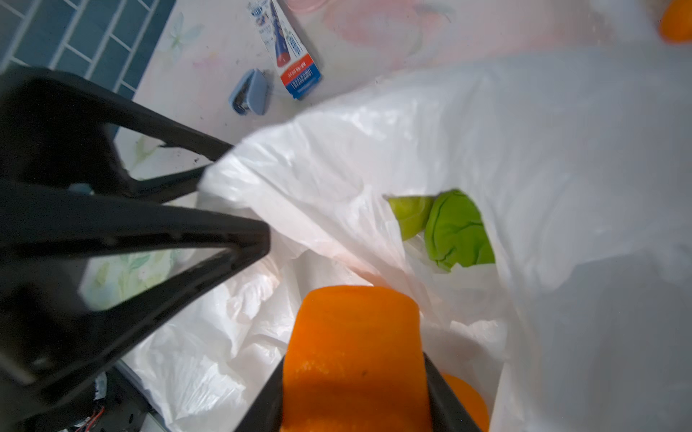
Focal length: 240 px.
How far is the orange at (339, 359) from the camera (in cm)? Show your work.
True size: about 4.3 cm
Edge pixels: (284, 359), (423, 359)
Size in pixels = 423 - 284 = 139 px
Depth = focal length * true size / size in pixels = 240 * 4.3 / 139 = 7.4 cm
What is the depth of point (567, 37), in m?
0.231
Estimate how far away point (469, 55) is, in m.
0.263
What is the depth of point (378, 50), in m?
0.306
